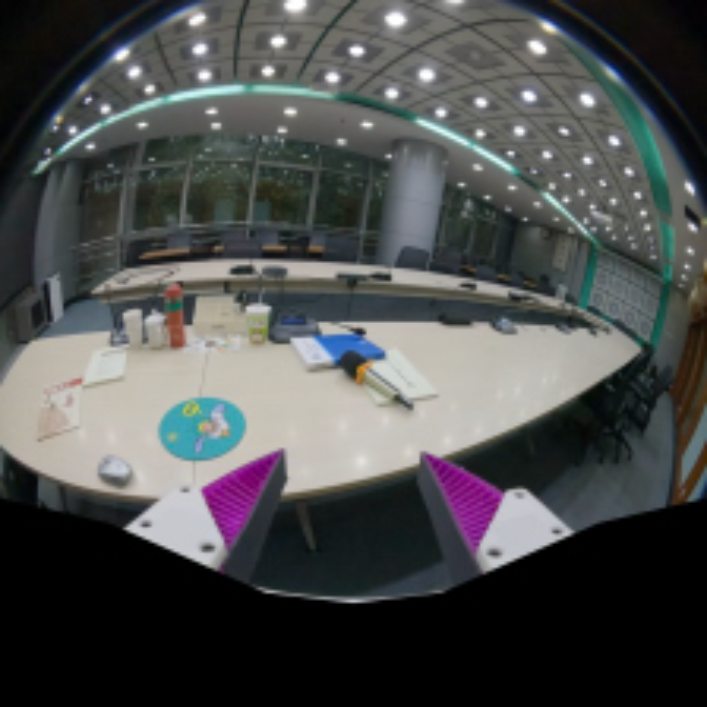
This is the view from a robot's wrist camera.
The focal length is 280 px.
Prompt: What depth does the camera see the round teal mat at, in mm? Tell me briefly.
Response: 553 millimeters.

Prompt: What's the camera depth reading for the long curved pale table at (475, 396), in mm? Tell me briefly.
Response: Roughly 859 millimeters from the viewpoint.

Prompt: Let me know whether the point at (427, 430) is farther from the camera than 1400 millimeters. Return a boolean.
Response: false

